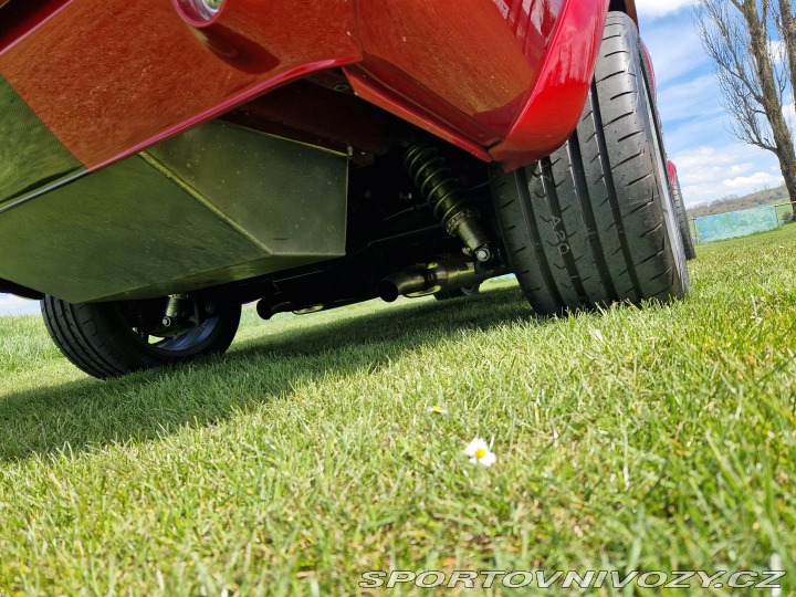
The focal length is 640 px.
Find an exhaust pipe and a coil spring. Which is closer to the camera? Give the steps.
Exhaust pipe: at (433, 279), depth ~ 150.2 cm
Coil spring: at (436, 182), depth ~ 126.1 cm
Depths: 126.1 < 150.2
Closer to the camera: coil spring
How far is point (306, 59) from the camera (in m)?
0.842
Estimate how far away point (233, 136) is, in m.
1.027
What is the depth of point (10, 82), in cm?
88.1
